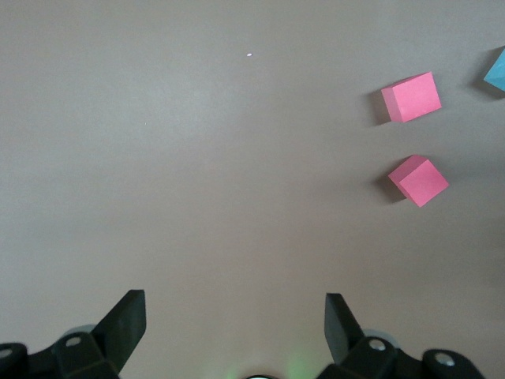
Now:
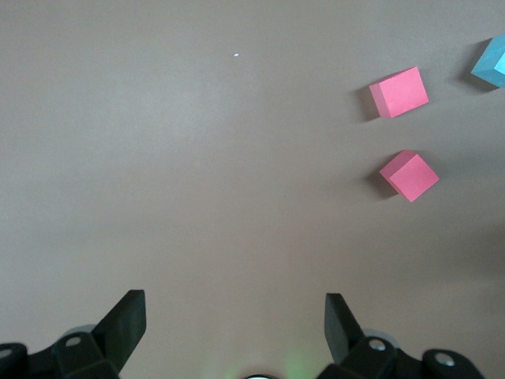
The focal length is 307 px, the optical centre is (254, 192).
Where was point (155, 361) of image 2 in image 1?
[157, 358]
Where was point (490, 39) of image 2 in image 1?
[504, 47]
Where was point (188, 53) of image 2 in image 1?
[200, 51]
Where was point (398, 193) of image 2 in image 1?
[406, 197]
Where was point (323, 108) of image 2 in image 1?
[334, 111]
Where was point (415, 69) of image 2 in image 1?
[428, 74]
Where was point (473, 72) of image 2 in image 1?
[485, 79]
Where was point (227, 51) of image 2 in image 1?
[240, 51]
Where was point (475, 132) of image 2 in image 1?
[486, 139]
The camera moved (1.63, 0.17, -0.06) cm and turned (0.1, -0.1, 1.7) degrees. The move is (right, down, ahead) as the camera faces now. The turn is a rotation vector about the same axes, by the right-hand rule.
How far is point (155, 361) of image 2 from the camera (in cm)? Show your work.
Same point in image 1: (157, 358)
Lens distortion: small
With the camera's turn undone = (157, 358) rotated by (-0.1, 0.1, -1.7) degrees = (162, 361)
Parallax in x = 162 - 155 = 7 px, too small to triangulate
Depth ~ 72.5 cm
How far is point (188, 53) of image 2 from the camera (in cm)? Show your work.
Same point in image 1: (200, 51)
Lens distortion: small
With the camera's turn undone = (200, 51) rotated by (-0.1, 0.1, -1.7) degrees = (196, 53)
Parallax in x = 196 - 188 = 8 px, too small to triangulate
Depth ~ 54.6 cm
